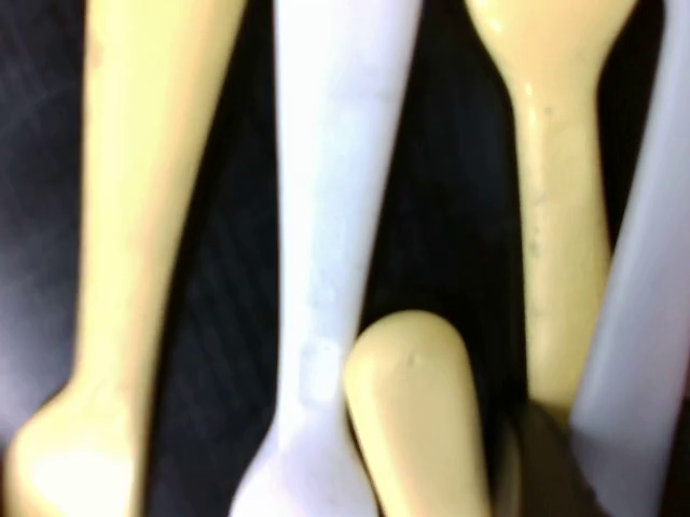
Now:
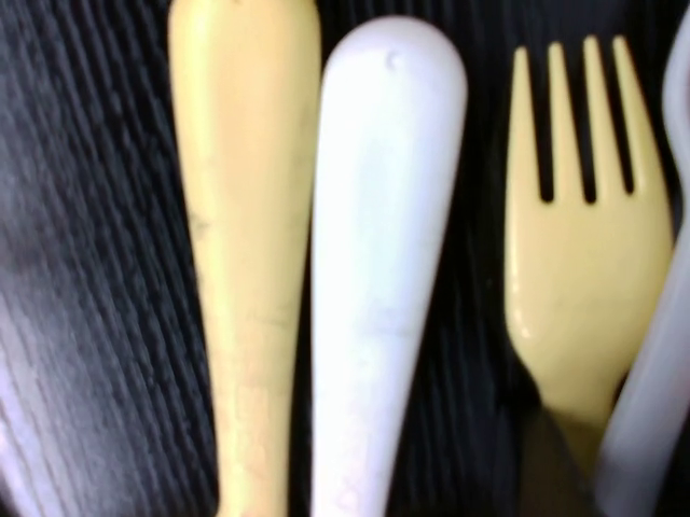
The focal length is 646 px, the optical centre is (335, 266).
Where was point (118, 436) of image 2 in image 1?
out of view
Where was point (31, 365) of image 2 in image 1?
out of view
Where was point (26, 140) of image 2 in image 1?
out of view
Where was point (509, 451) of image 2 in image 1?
on the gripper
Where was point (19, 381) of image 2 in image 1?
out of view
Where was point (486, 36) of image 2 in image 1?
out of view
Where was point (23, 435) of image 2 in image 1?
out of view
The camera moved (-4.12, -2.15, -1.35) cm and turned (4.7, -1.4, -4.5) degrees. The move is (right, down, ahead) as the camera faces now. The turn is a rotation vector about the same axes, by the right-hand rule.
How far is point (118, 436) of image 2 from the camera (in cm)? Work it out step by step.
Match in image 1: out of view, so can't triangulate
Depth by eye ≈ 12.1 cm
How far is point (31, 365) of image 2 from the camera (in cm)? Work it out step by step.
Match in image 1: out of view, so can't triangulate
Depth by eye ≈ 11.6 cm
